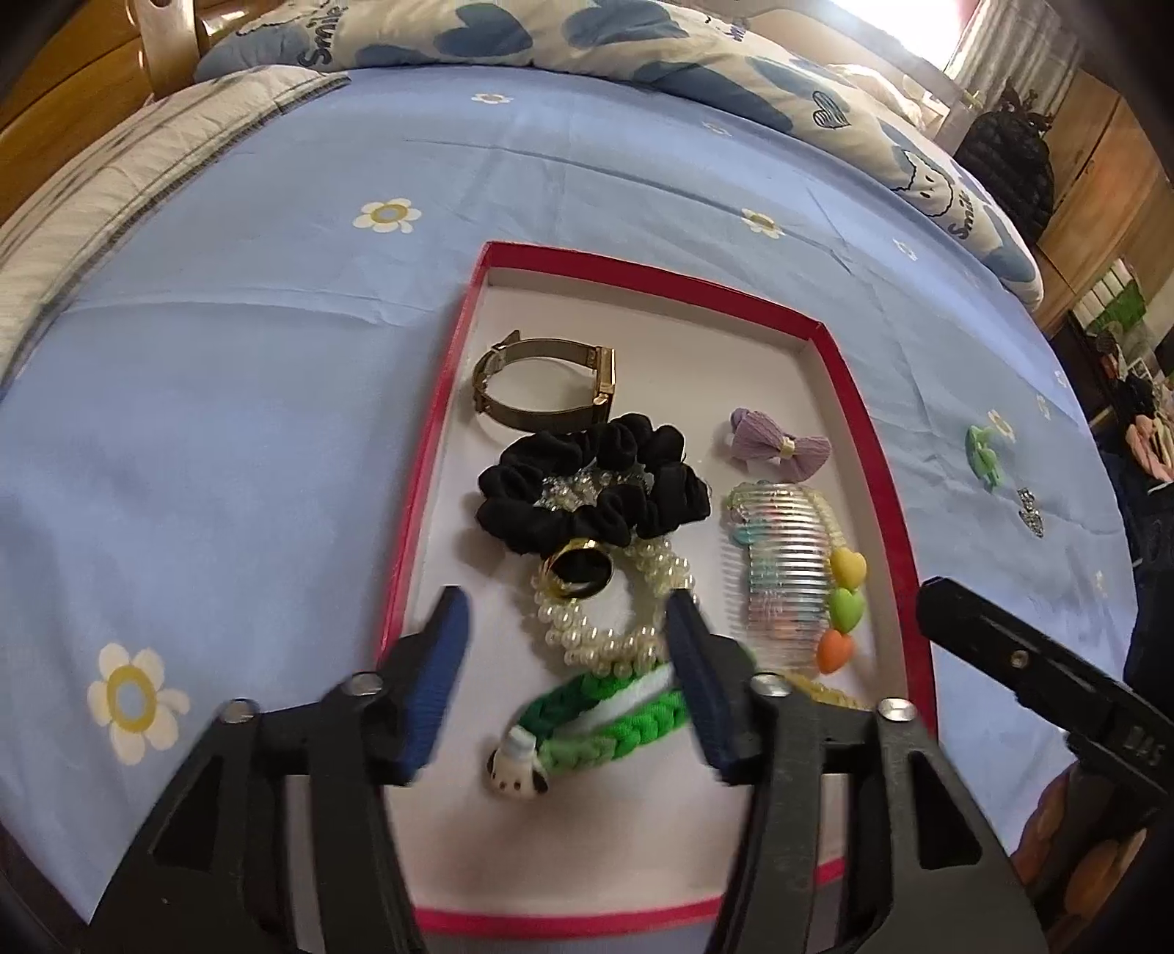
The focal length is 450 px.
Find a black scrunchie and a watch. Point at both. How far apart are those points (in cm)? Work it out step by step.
Black scrunchie: at (511, 485), depth ≈ 15.5 cm
Watch: at (511, 349), depth ≈ 20.0 cm
Offset in the image plane ≈ 6.2 cm
Depth offset = 20.0 - 15.5 = 4.5 cm
Total distance = √(offset in the image plane² + depth offset²) = √(6.2² + 4.5²) = 7.7 cm
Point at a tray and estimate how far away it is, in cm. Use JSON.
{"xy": [629, 846], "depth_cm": 11.5}
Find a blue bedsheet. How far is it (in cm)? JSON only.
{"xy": [210, 432], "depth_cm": 15.6}
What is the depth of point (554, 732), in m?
0.125
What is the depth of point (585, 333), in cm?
22.3
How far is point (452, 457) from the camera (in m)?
0.176
